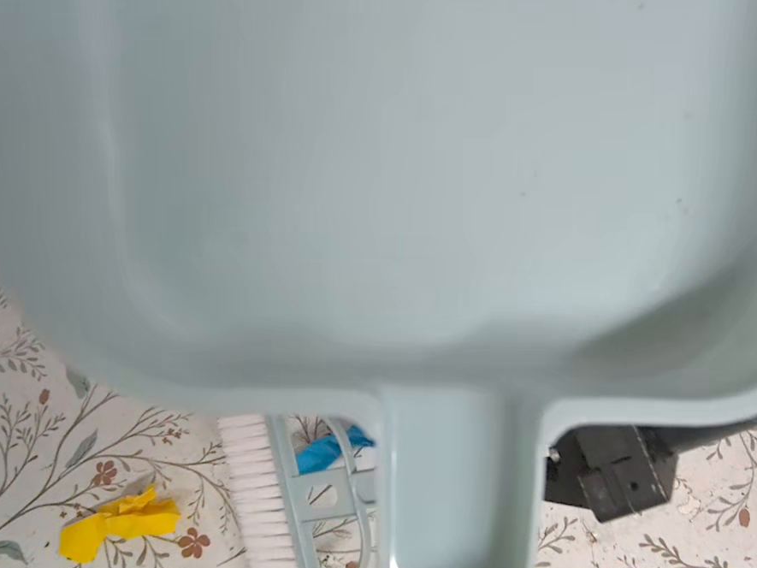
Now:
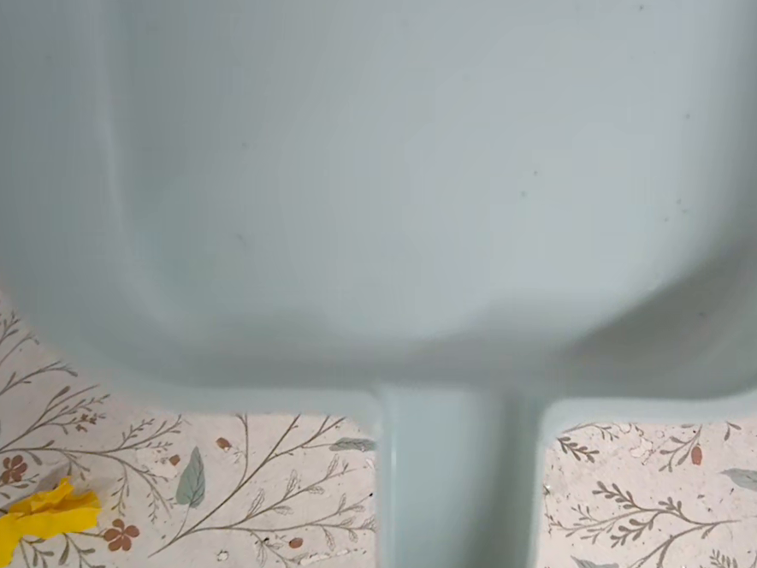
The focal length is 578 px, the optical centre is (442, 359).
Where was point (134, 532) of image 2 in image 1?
[205, 541]
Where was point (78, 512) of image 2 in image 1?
[158, 518]
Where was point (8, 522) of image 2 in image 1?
[96, 521]
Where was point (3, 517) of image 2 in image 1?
[92, 516]
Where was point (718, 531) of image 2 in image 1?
out of view
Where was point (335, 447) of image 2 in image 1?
hidden
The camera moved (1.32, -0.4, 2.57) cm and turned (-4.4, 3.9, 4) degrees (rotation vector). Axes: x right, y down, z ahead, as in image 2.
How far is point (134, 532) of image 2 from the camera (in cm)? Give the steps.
Match in image 1: (205, 541)
Lens distortion: small, but non-square pixels can throw off triangulation
Estimated depth ≈ 34.5 cm
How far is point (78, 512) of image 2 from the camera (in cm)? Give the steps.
Match in image 1: (158, 518)
Lens distortion: small, but non-square pixels can throw off triangulation
Estimated depth ≈ 33.4 cm
